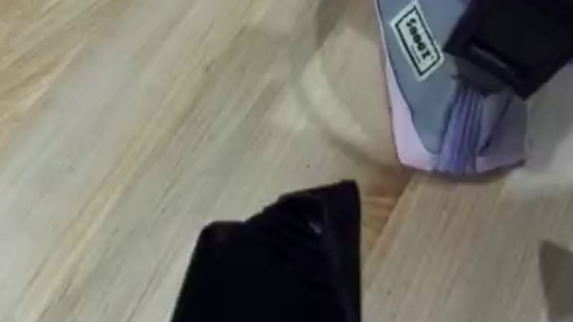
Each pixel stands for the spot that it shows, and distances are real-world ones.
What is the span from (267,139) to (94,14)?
155 mm

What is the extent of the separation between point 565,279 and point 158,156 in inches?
9.39

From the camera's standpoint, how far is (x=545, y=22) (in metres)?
0.17

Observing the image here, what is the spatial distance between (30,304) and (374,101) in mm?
220

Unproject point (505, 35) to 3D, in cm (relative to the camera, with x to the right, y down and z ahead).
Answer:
(7.6, -4.4, 18.9)

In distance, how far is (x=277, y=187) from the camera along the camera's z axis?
32.6 centimetres

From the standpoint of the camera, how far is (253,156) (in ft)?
1.11

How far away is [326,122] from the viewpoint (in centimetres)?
33.8

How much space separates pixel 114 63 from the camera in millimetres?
379

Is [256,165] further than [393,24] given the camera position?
Yes

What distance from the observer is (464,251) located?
0.966ft

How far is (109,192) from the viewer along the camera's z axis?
34.3 centimetres

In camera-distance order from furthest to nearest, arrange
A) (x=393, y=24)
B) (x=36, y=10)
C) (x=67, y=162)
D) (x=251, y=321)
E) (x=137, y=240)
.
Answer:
(x=36, y=10), (x=67, y=162), (x=137, y=240), (x=393, y=24), (x=251, y=321)

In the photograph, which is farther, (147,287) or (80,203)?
(80,203)

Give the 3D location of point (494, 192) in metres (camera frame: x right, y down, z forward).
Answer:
(0.116, 0.017, 0.304)

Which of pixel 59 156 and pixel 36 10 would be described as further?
pixel 36 10

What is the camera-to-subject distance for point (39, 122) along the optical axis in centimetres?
36.9

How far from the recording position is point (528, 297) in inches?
11.01

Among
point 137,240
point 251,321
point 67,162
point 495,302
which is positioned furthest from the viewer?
point 67,162

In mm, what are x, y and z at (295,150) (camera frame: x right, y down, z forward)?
(6, -6, 334)

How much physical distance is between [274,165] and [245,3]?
120 mm

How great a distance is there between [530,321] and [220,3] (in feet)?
0.90

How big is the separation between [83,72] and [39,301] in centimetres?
14.3
